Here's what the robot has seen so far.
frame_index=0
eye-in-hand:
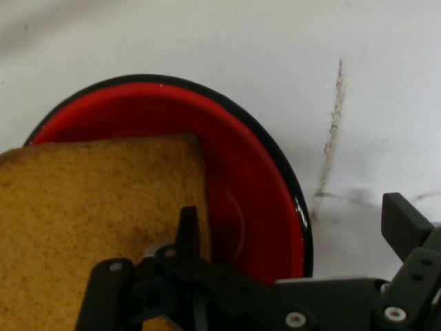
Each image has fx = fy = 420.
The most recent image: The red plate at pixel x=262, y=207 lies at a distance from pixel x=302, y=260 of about 0.037m.
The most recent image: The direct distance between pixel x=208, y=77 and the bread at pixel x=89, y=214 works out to 0.110m.
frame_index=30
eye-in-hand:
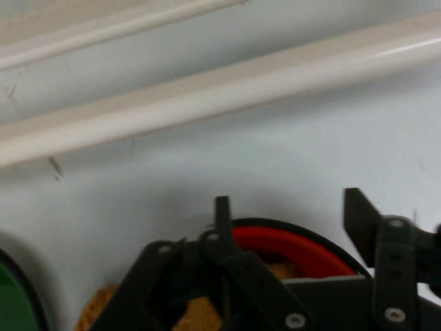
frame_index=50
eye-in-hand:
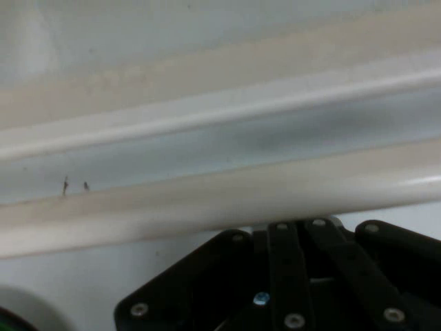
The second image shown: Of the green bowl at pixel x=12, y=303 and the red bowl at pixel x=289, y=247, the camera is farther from the green bowl.
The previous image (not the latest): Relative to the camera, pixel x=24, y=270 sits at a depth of 0.326m.
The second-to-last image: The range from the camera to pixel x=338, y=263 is 0.226m.
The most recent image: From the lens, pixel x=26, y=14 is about 0.339m away.
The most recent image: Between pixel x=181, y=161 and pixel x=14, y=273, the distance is 0.141m.
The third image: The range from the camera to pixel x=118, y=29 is 0.318m.
